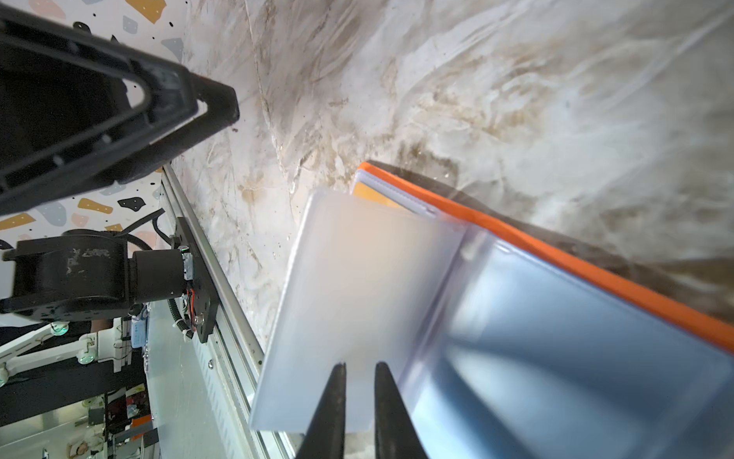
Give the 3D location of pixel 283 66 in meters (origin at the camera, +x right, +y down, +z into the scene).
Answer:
(-0.066, -0.120, 0.204)

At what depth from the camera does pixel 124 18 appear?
0.426 m

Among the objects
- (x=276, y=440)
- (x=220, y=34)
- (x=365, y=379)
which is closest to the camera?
(x=365, y=379)

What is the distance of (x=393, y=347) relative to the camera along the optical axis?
0.100m

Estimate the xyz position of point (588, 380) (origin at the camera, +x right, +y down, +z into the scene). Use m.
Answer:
(0.060, 0.038, 0.073)

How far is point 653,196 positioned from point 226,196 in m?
0.321

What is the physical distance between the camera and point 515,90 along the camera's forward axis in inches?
3.69

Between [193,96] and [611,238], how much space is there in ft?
0.468

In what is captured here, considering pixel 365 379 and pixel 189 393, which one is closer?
pixel 365 379

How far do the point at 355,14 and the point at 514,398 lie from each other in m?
0.185

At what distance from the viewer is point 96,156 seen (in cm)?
8.9

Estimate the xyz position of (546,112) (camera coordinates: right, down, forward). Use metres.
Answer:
(0.059, -0.036, 0.087)

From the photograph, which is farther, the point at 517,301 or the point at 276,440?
the point at 276,440

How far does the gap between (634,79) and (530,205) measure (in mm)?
40

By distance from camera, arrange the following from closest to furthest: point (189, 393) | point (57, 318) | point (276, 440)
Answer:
point (276, 440) < point (57, 318) < point (189, 393)

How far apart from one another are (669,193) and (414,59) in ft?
0.332

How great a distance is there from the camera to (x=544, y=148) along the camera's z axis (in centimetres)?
8.8

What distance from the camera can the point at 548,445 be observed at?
79 millimetres

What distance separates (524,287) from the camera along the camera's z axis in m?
0.084

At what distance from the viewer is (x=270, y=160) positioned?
219 millimetres

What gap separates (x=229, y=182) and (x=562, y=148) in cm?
29.1

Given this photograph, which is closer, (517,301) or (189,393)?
(517,301)

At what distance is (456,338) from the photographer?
98mm
